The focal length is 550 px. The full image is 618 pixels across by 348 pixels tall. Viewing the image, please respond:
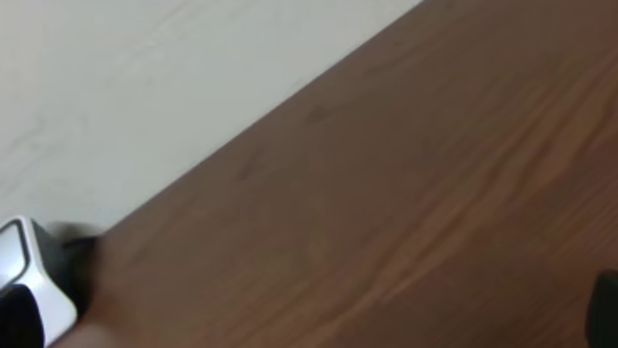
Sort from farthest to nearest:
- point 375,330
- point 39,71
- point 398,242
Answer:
point 39,71, point 398,242, point 375,330

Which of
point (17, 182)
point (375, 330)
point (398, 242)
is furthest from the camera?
point (17, 182)

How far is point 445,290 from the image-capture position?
0.312 meters

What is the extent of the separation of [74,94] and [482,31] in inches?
16.50

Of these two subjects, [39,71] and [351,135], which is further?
[39,71]

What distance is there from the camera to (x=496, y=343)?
27.2 centimetres

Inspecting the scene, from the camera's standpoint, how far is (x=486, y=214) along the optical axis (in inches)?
13.13

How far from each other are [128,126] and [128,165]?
46 mm

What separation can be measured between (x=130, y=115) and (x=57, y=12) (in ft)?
0.419

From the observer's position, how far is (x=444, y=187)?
0.372 m

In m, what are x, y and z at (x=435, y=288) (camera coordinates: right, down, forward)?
(0.072, 0.064, 0.317)

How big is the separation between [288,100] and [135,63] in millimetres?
172

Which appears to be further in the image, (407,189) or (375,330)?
(407,189)

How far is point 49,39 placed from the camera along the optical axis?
54.2 centimetres

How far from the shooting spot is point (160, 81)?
0.586 meters

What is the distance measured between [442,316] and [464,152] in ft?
0.430

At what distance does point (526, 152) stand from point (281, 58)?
330 mm

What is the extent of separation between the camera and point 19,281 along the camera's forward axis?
500 mm

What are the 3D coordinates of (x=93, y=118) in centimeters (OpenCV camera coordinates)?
(-23.4, -6.0, 58.5)

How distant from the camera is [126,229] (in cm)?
61.1

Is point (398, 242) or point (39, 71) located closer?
point (398, 242)

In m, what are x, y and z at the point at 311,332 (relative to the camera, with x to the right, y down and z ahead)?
(0.001, 0.097, 0.346)

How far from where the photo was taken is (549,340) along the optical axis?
0.845 feet
